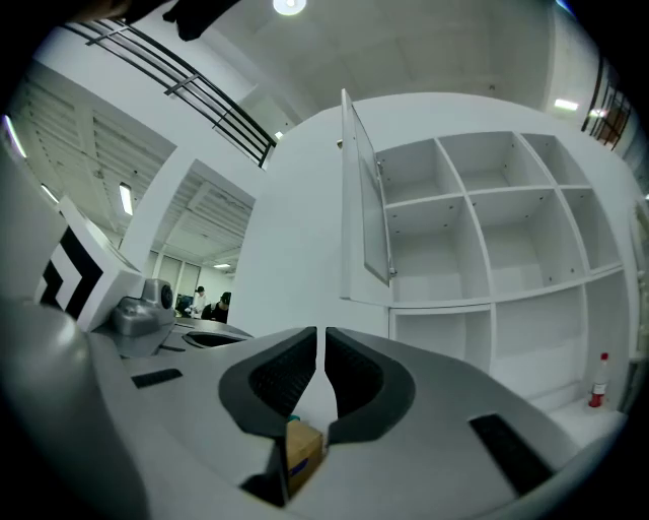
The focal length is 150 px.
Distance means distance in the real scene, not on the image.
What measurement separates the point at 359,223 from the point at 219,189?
2.014 meters

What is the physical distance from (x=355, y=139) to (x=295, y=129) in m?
2.358

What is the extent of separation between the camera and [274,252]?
1092 millimetres

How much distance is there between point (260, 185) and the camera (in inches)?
65.25

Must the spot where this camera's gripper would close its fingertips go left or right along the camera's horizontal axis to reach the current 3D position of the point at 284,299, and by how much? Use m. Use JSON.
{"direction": "left", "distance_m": 0.228}

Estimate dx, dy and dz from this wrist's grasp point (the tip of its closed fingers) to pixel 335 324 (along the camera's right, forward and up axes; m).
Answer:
(0.064, 0.583, -0.274)

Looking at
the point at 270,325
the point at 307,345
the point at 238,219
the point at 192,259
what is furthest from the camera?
the point at 192,259

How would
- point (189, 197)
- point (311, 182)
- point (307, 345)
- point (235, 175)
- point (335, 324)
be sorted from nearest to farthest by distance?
1. point (307, 345)
2. point (335, 324)
3. point (311, 182)
4. point (235, 175)
5. point (189, 197)

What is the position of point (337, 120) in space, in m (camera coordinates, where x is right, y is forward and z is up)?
(0.157, 1.370, 1.495)

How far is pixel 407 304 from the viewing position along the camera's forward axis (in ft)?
1.171

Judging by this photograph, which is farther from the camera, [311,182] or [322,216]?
[311,182]

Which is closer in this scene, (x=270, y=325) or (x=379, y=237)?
(x=379, y=237)

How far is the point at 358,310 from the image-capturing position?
0.658 meters

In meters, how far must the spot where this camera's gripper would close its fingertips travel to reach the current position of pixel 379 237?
0.278

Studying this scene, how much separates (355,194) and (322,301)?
63.4cm

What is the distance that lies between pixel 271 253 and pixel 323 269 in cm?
49.5

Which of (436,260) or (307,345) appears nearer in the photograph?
(307,345)

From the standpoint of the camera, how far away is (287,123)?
9.500 feet

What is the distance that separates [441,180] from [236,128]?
94.85 inches

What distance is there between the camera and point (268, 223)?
4.178 feet

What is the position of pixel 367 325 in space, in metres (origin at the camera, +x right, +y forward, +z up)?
(0.193, 0.615, -0.303)

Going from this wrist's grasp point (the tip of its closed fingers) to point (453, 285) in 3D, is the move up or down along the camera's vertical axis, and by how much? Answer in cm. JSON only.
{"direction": "down", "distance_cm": 6.4}

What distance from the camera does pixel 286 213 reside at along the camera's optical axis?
3.865 feet

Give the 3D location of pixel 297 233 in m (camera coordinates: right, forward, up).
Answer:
(-0.173, 1.024, 0.152)

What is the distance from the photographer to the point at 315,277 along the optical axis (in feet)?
2.730

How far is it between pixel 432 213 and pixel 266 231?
3.861ft

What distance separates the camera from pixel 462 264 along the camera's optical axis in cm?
44.1
